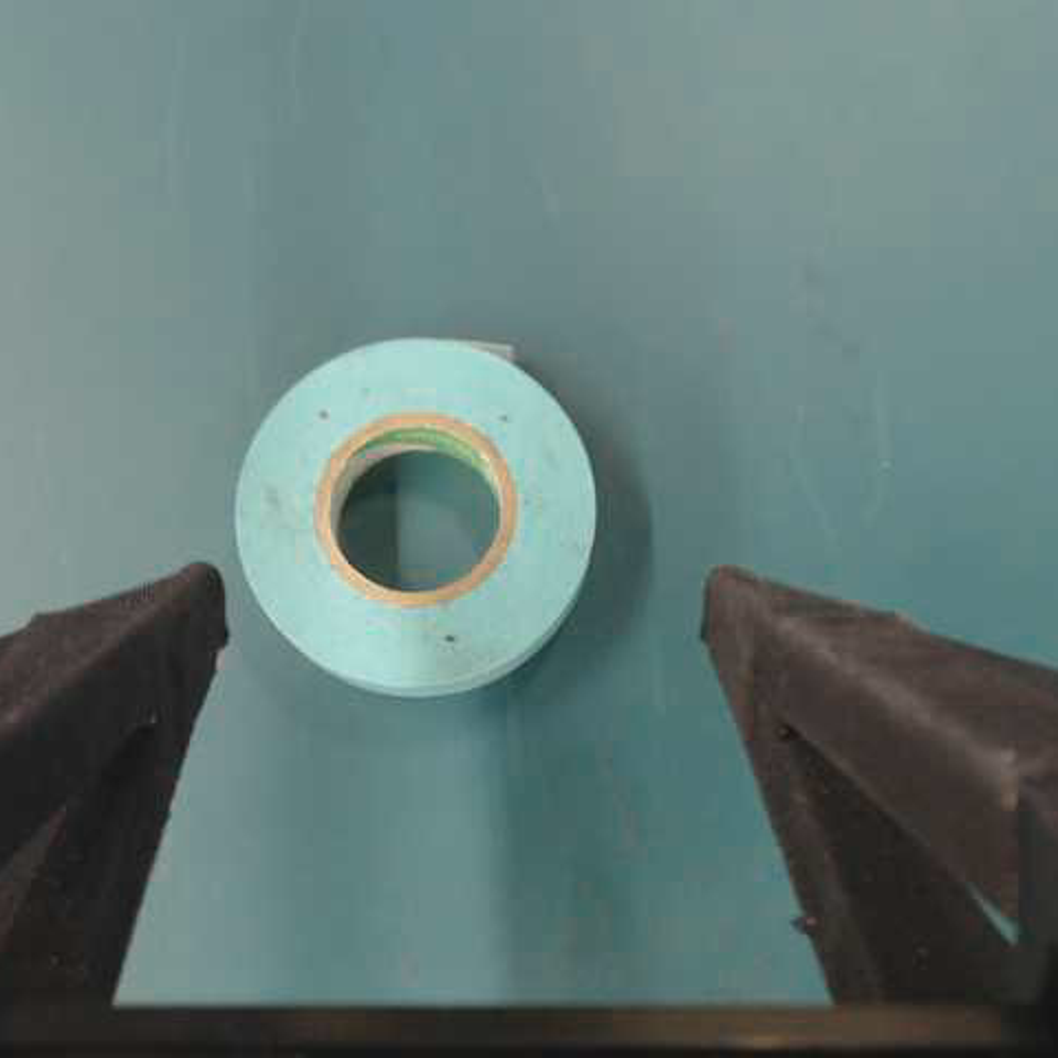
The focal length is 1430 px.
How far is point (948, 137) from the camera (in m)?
0.23
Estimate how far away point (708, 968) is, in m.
0.20
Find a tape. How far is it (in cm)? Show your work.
Position in the image: (415, 395)
Edge pixels: (236, 517), (594, 517)
Apparent size = 594 - 236 = 358 px
Physical size ~ 5.2 cm
Distance from the camera = focal length * physical size / apparent size = 1430 * 5.2 / 358 = 20.8 cm
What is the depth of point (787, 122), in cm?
23.5
